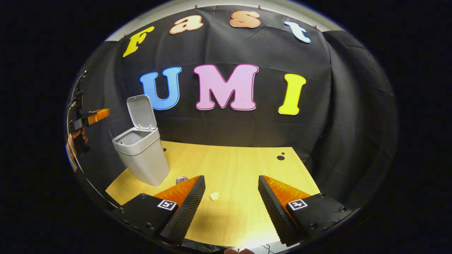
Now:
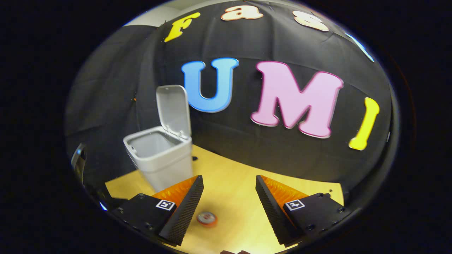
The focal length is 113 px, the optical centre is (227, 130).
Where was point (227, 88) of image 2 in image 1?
[175, 89]
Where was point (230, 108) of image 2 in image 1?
[180, 103]
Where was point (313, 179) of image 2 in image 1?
[263, 146]
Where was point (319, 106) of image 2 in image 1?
[241, 88]
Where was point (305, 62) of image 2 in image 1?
[228, 60]
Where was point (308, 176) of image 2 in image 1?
[255, 142]
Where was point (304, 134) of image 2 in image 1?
[236, 110]
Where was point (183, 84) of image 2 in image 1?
[144, 92]
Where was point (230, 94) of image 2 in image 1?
[178, 93]
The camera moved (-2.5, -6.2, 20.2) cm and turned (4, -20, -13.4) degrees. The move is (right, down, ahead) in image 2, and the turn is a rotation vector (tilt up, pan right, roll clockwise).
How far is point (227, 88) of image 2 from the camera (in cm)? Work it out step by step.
Same point in image 1: (175, 89)
Lens distortion: too large to triangulate
Depth by eye ≈ 47.5 cm
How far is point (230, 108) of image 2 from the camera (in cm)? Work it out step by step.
Same point in image 1: (180, 103)
Lens distortion: too large to triangulate
Depth by eye ≈ 50.9 cm
